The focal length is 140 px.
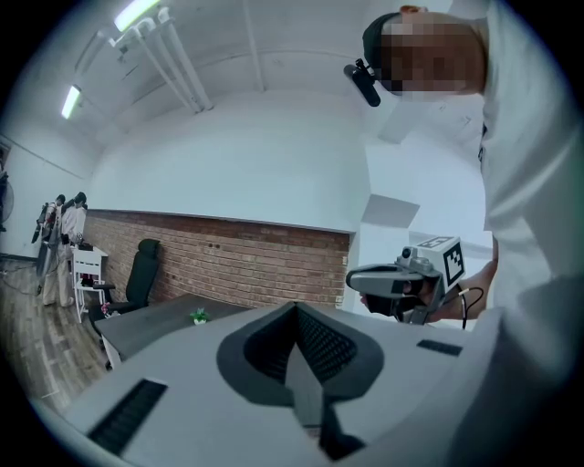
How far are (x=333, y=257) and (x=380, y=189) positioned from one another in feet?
1.945

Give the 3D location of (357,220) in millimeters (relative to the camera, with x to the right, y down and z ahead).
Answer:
(457, -96, 923)

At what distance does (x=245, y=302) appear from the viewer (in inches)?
39.30

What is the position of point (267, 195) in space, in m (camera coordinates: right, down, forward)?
(-0.183, -0.280, 0.979)

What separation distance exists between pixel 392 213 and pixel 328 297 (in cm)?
77.1

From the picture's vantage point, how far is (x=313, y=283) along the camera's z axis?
1.014m

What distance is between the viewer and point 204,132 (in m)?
1.118

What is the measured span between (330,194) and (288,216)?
35.0cm

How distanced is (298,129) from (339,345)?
1.446 metres

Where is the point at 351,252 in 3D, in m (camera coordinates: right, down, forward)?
(0.443, 0.139, 0.984)

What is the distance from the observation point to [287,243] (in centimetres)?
106.1

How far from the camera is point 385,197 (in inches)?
29.26

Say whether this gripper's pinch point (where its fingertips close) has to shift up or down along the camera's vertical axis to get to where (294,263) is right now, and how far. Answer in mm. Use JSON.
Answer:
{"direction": "down", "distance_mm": 172}

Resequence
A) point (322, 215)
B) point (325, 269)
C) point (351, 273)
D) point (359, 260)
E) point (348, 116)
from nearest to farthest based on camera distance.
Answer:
point (351, 273) → point (359, 260) → point (322, 215) → point (325, 269) → point (348, 116)

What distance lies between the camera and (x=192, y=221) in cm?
110.6

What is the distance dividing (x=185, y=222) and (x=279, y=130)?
121.6cm

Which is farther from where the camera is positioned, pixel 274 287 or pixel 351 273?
pixel 274 287

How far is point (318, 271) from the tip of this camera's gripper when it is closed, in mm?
963

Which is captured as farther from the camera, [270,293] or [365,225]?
[270,293]

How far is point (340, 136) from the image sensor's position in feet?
3.500

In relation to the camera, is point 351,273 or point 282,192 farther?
point 282,192

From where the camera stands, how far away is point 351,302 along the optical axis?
32.85 inches

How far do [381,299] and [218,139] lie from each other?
1.624 meters

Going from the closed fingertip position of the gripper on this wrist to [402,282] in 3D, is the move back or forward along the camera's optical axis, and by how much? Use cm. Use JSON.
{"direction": "forward", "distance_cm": 5.0}

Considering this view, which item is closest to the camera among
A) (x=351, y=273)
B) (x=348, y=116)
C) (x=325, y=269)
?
(x=351, y=273)

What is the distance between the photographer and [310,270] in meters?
1.028

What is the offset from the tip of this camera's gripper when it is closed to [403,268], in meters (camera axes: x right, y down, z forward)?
(0.179, 0.005, 0.082)
